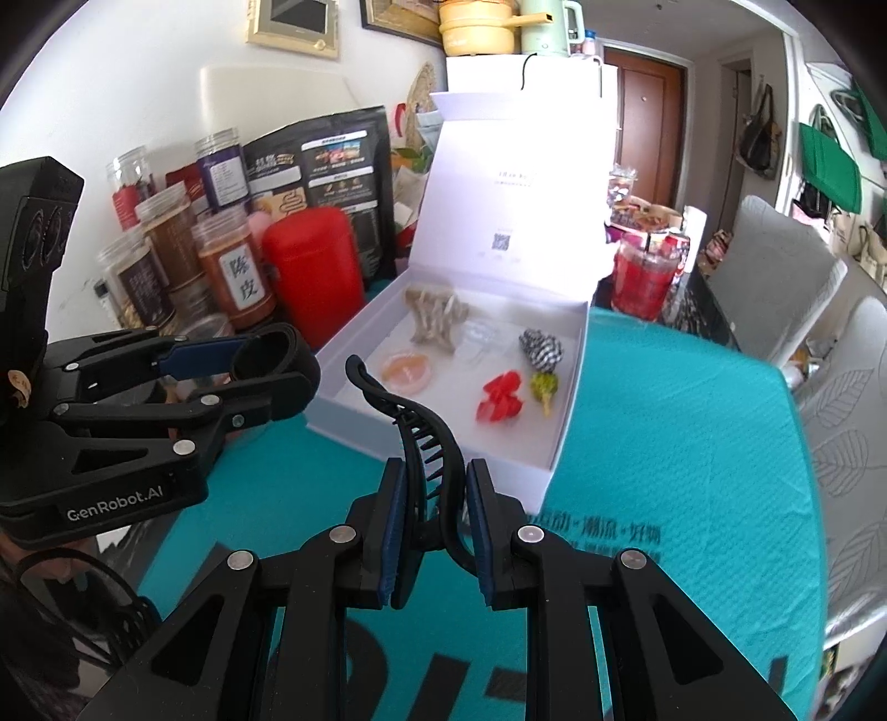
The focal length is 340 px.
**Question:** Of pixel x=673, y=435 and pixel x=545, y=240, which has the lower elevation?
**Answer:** pixel x=673, y=435

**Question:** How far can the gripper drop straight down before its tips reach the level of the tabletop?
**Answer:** 12.4 cm

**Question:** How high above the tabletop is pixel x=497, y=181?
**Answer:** 15.0 cm

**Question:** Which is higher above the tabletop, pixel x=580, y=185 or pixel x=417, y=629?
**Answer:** pixel x=580, y=185

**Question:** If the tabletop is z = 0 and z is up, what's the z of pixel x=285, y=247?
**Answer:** 13.2 cm

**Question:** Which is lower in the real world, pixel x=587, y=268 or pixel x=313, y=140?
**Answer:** pixel x=587, y=268

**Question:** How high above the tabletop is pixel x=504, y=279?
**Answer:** 5.5 cm

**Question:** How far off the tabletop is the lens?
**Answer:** 24.1 cm

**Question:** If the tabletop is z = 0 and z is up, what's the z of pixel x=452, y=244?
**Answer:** 8.1 cm

